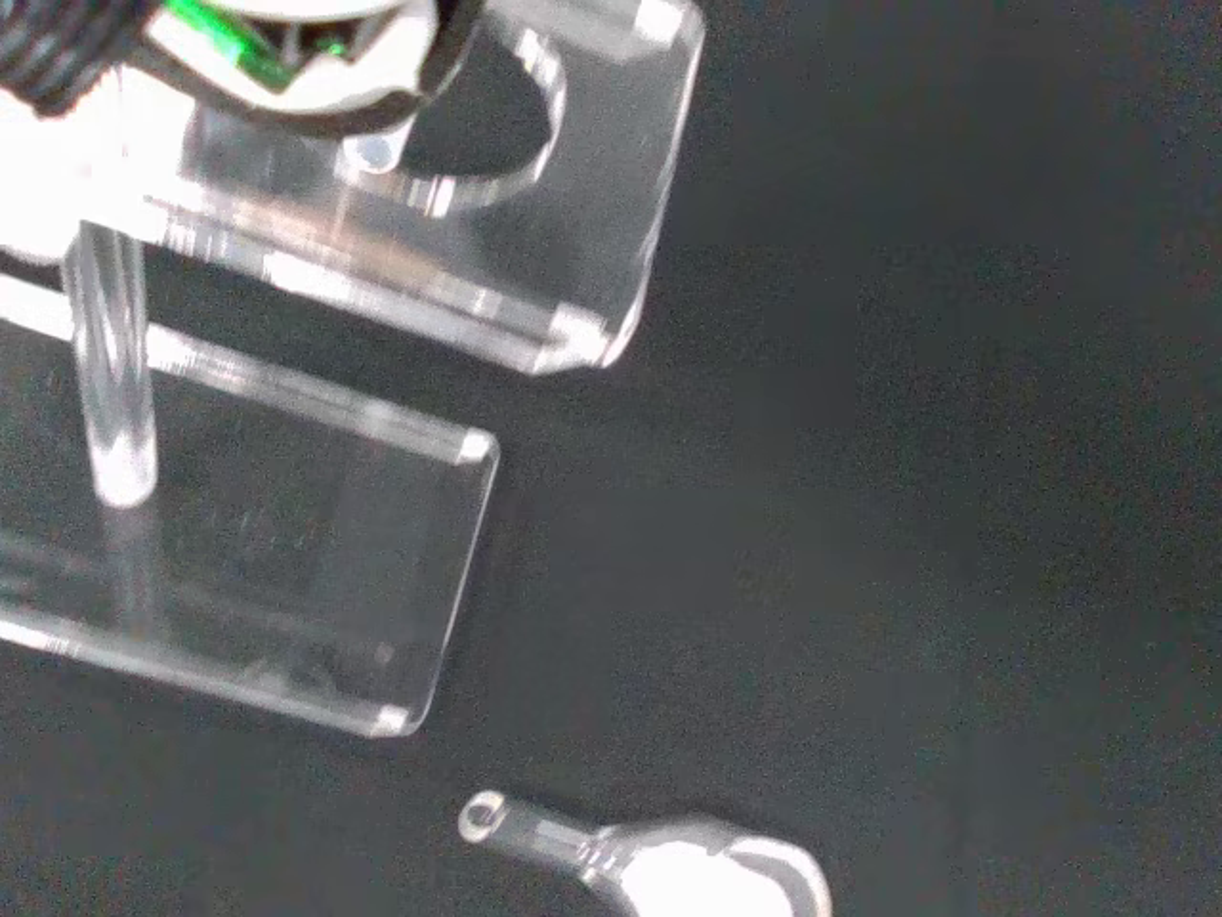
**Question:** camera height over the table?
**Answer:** about 13.0 in

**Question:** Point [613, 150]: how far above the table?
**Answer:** about 7.4 in

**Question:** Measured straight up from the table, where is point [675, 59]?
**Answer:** about 7.5 in

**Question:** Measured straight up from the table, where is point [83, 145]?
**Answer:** about 7.1 in

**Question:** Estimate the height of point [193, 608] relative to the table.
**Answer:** about 0.0 in

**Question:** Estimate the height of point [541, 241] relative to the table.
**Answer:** about 7.3 in

